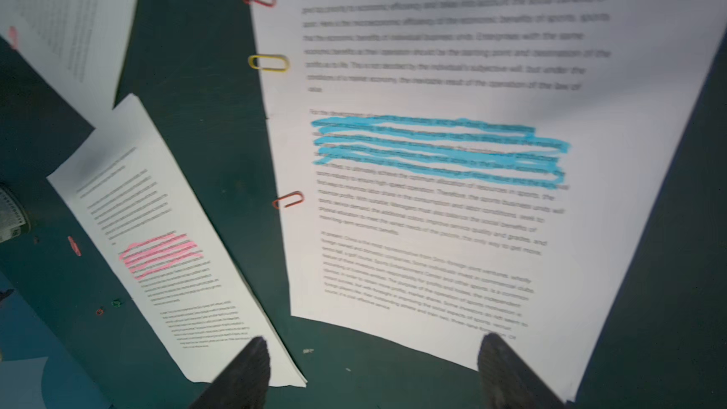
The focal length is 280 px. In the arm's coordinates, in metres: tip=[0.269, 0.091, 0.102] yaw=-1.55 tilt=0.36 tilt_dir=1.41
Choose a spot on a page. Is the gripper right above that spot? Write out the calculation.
Page: pixel (478, 104)
Going straight down, the gripper lands at: (424, 219)
Gap right in the picture ≈ 0.022 m
Gap up in the picture ≈ 0.067 m
Picture right, in the arm's axes = (cos(yaw), sin(yaw)) = (cos(-1.55), sin(-1.55)) = (0.021, -1.000)
Picture up, in the arm's axes = (-sin(yaw), cos(yaw)) = (1.000, 0.021)
Move = gap right × picture right + gap up × picture up = 0.022 × (0.021, -1.000) + 0.067 × (1.000, 0.021) = (0.067, -0.021) m
New position = tip + move = (0.269, 0.091) + (0.067, -0.021) = (0.336, 0.070) m
Distance to move = √(0.067² + (-0.021)²) = 0.070 m
Lined up (within 0.02 m)? 0.070 ≥ 0.02, so no
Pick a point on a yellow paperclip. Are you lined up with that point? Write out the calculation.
Yellow paperclip: pixel (280, 57)
Going straight down, the gripper lands at: (424, 219)
Gap right in the picture ≈ -0.094 m
Gap up in the picture ≈ 0.088 m
Picture right, in the arm's axes = (cos(yaw), sin(yaw)) = (cos(-1.55), sin(-1.55)) = (0.021, -1.000)
Picture up, in the arm's axes = (-sin(yaw), cos(yaw)) = (1.000, 0.021)
Move = gap right × picture right + gap up × picture up = -0.094 × (0.021, -1.000) + 0.088 × (1.000, 0.021) = (0.086, 0.096) m
New position = tip + move = (0.269, 0.091) + (0.086, 0.096) = (0.355, 0.187) m
Distance to move = √(0.086² + 0.096²) = 0.129 m
Lined up (within 0.02 m)? 0.129 ≥ 0.02, so no
